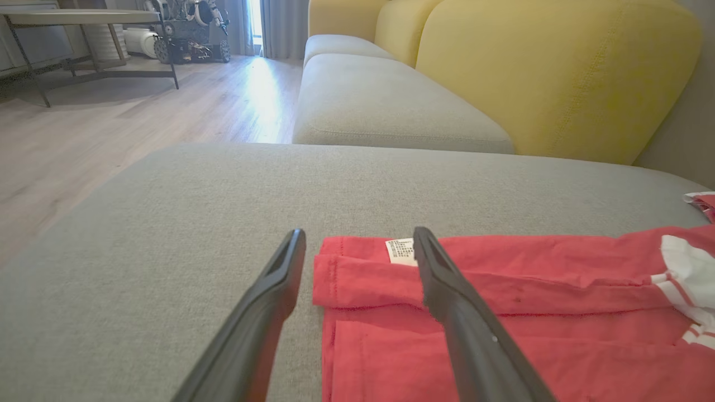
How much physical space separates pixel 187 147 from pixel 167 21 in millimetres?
3119

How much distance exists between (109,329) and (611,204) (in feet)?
1.795

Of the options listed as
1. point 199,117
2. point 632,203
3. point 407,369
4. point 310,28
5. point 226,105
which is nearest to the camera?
point 407,369

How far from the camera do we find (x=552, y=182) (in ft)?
1.287

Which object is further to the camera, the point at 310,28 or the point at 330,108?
the point at 310,28

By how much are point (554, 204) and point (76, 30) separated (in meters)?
3.112

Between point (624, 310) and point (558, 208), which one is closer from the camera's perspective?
point (624, 310)

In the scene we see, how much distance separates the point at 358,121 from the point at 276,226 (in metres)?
0.442

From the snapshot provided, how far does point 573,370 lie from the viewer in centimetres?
17.7

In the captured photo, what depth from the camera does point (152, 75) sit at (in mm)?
1887

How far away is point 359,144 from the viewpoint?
619 millimetres

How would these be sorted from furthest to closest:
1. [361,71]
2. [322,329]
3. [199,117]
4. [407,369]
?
[199,117], [361,71], [322,329], [407,369]

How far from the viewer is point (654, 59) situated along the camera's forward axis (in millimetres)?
534

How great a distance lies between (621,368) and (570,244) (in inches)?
4.63

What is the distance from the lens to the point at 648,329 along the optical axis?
0.675 feet

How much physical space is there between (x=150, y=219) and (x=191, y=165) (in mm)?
120

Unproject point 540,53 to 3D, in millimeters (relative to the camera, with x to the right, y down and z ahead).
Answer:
(461, -402, 667)

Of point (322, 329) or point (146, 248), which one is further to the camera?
point (146, 248)

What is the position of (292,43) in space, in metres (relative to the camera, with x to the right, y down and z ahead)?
(-0.789, -2.073, 3.290)

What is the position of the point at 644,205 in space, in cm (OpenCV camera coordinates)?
(40.4, -1.0, 36.5)

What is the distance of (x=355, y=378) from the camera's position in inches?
6.25

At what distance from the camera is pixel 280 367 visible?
0.557ft

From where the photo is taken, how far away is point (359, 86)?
0.855 meters
